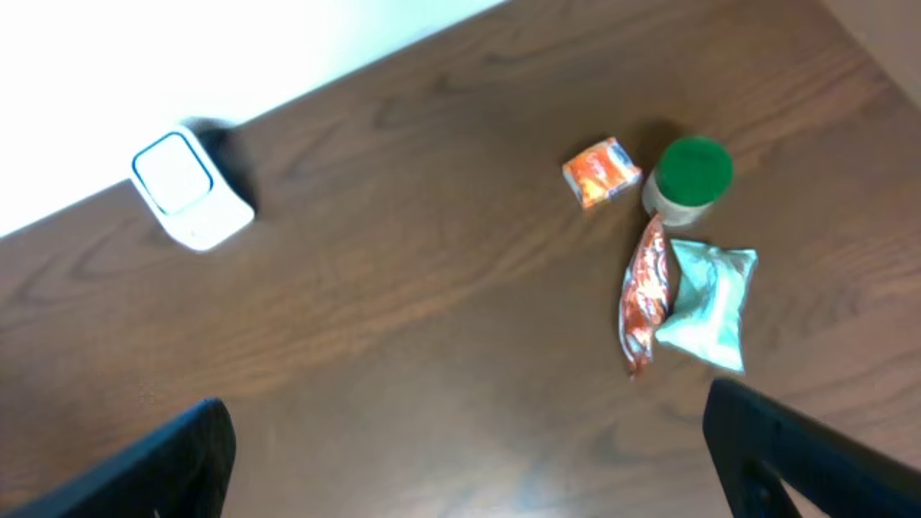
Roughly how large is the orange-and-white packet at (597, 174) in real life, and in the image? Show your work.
True size ≈ 6.9 cm
Edge pixels: (573, 189), (627, 156)
Size in pixels = sqrt((627 - 573)^2 + (189 - 156)^2) = 63 px
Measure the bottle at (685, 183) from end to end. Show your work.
True size ≈ 8.5 cm
Edge pixels: (662, 215), (716, 143)
Size in pixels = sqrt((716 - 662)^2 + (215 - 143)^2) = 90 px
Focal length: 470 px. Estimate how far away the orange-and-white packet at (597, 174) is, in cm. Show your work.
Distance = focal length * true size / size in pixels = 470 * 6.9 / 63 = 51.5 cm
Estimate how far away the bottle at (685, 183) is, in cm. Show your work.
Distance = focal length * true size / size in pixels = 470 * 8.5 / 90 = 44.4 cm
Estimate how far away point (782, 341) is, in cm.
46.8
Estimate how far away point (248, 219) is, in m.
0.570
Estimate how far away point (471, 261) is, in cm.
53.8
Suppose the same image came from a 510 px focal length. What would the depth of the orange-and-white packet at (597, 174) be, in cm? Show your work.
Distance = focal length * true size / size in pixels = 510 * 6.9 / 63 = 55.9 cm
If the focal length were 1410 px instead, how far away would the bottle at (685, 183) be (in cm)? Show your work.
Distance = focal length * true size / size in pixels = 1410 * 8.5 / 90 = 133.2 cm
